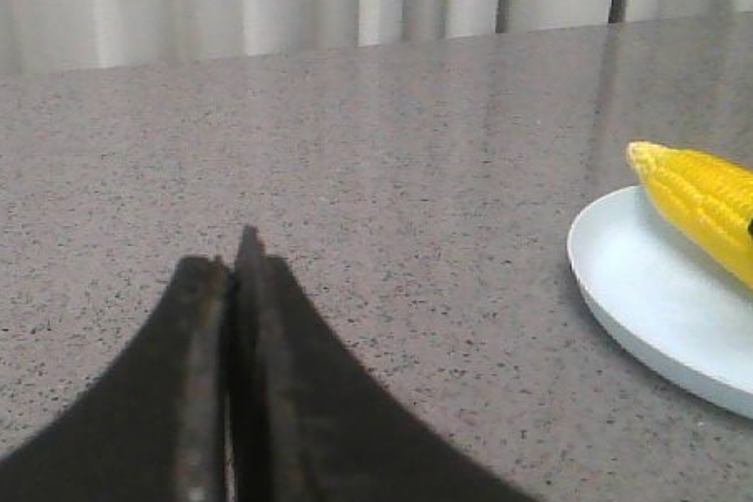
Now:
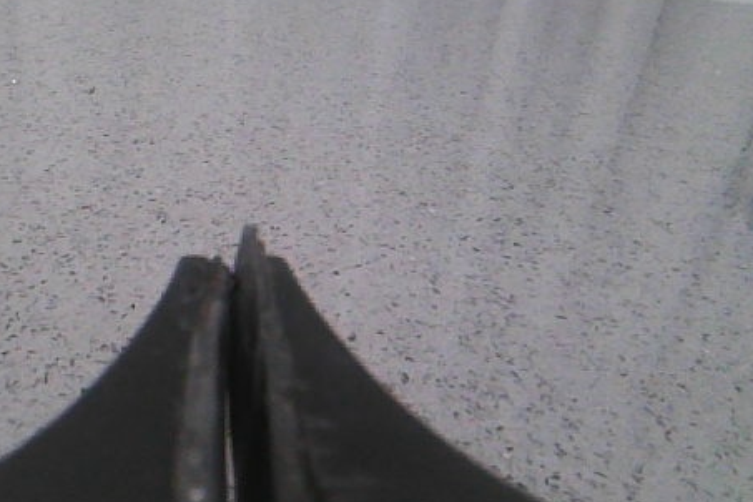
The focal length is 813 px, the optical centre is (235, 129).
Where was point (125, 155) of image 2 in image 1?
[26, 349]
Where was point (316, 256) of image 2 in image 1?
hidden
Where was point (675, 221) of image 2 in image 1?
[499, 310]
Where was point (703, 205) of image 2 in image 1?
[523, 285]
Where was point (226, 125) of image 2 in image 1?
[115, 289]
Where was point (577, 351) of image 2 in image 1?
hidden
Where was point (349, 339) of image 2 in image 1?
out of view
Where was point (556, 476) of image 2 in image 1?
out of view
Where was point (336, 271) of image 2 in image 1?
hidden
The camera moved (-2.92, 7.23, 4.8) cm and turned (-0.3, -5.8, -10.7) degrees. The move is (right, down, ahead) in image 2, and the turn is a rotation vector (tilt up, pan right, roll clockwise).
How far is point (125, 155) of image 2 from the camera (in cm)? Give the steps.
Same point in image 1: (26, 349)
Lens distortion: small
Without the rotation = (26, 349) rotated by (0.3, 5.8, 10.7) degrees = (76, 305)
Parallax in y = 305 − 155 = 150 px
Pixels from centre = 305 − 129 = 176 px
Depth = (focal length × move down − pixels from centre × move ahead) ÷ parallax = (813 × 7.23 − 176 × 4.8) ÷ 150 = (5877.99 − 844.8) ÷ 150 = 5033.19 ÷ 150 = 33.6 cm
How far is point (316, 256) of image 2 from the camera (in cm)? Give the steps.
Same point in image 1: hidden, so can't triangulate
Depth by eye ≈ 27.9 cm
